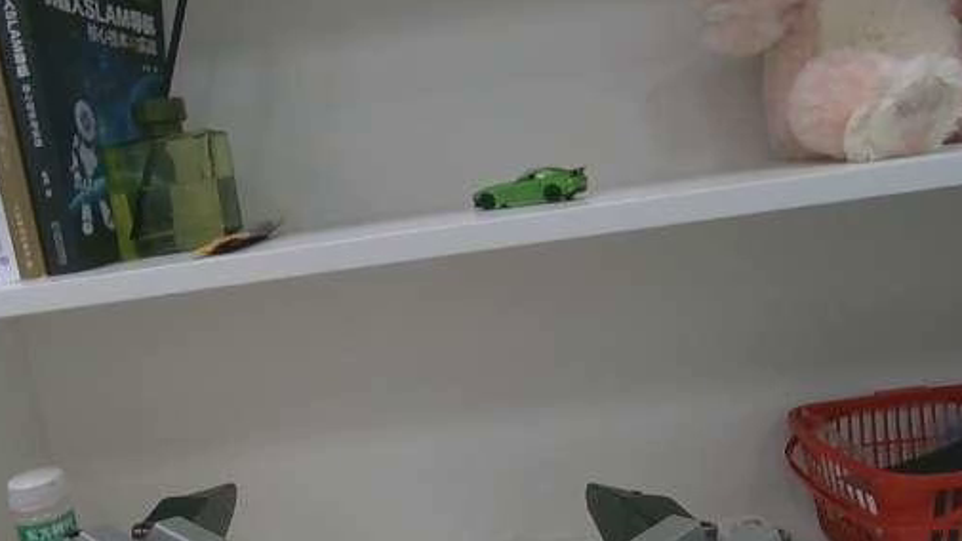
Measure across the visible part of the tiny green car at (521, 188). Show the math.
True size ≈ 8.0 cm
Opposite edges: (473, 195), (587, 180)
Size in the image = √((587 - 473)² + (195 - 180)²) = 115 px
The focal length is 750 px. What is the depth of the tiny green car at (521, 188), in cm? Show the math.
Depth = focal length · true size / size in the image = 750 · 8.0 / 115 = 52.2 cm
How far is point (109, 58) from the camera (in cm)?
59.3
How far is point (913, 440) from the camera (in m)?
0.701
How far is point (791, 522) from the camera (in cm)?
70.4
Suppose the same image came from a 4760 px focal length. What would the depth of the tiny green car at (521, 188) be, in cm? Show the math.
Depth = focal length · true size / size in the image = 4760 · 8.0 / 115 = 331.1 cm
